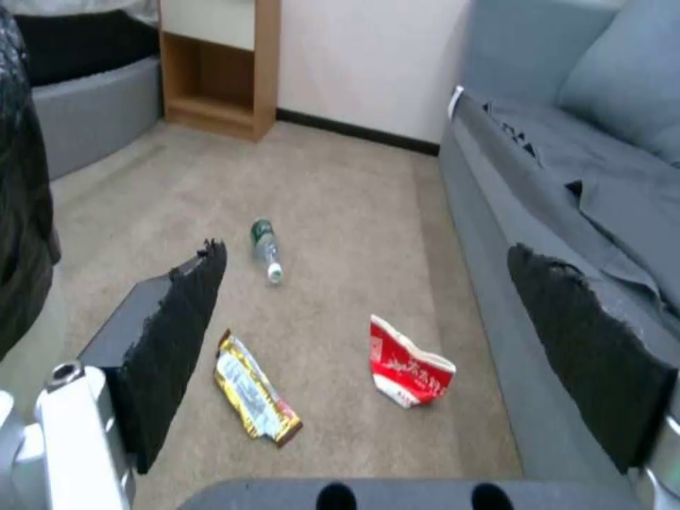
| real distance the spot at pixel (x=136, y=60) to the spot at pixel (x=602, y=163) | 1.503 m. |
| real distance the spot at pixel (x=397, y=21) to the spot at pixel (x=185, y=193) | 1.069 m. |
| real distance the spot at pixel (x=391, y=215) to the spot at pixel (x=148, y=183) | 0.776 m. |
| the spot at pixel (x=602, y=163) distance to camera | 0.688 m. |
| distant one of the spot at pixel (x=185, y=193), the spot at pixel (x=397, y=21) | The spot at pixel (x=397, y=21). |
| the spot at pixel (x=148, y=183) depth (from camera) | 1.057 m. |
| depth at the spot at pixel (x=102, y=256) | 0.782 m. |
